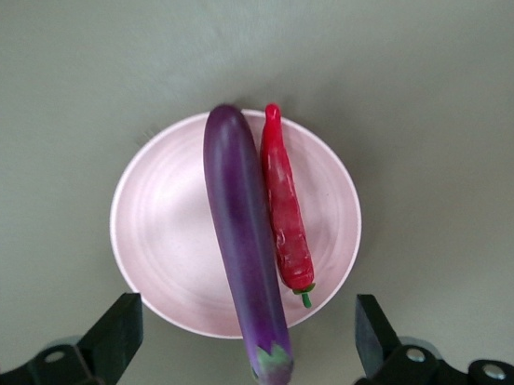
(1) vertical gripper-frame offset to the purple eggplant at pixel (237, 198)?
Solution: Up by 3 centimeters.
(2) The purple eggplant — how far ahead of the fingertips along the approach axis?
Solution: Approximately 9 centimeters.
(3) Looking down the gripper's axis, how far ahead of the tips is the pale pink plate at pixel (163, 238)?
Solution: Approximately 14 centimeters.
(4) How far ahead of your fingertips is the red chili pepper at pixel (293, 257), counting only the way the gripper faces?
Solution: Approximately 12 centimeters.
(5) Give the lateral move that would center the gripper on the red chili pepper.
Solution: Right by 3 centimeters.
(6) To grab the pale pink plate, do I steer left or right?
Solution: Left.
